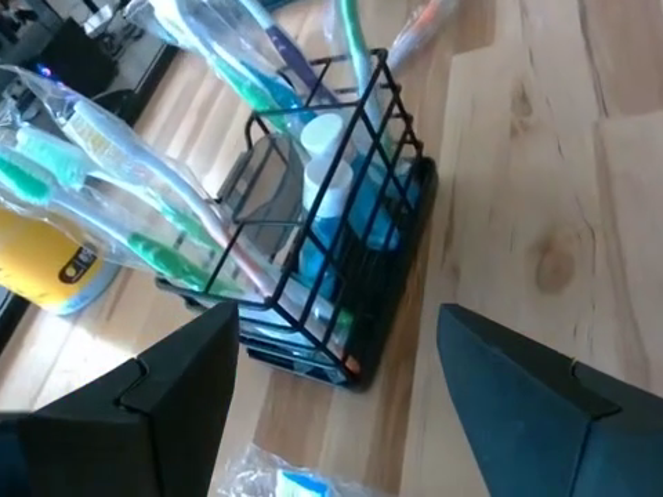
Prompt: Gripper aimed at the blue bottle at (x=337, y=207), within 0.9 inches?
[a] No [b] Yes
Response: b

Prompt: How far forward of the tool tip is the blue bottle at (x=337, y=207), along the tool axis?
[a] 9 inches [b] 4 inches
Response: b

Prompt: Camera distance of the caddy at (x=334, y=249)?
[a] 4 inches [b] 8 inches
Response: b

